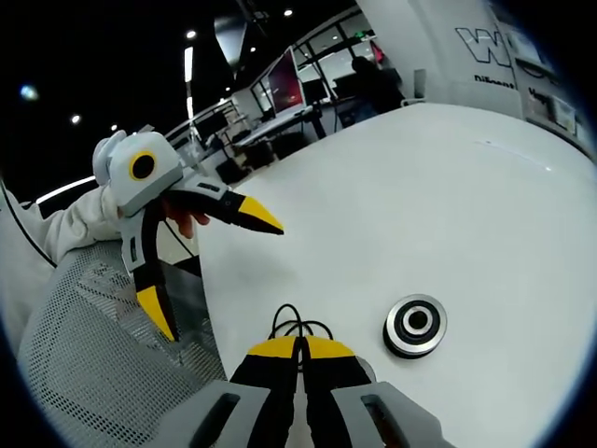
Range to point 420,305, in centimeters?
Approximately 10.7 cm
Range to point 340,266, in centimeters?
Approximately 18.4 cm
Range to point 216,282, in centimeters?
Approximately 23.7 cm
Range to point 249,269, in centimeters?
Approximately 23.2 cm
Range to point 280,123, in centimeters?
Approximately 52.3 cm
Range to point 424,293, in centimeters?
Approximately 12.9 cm
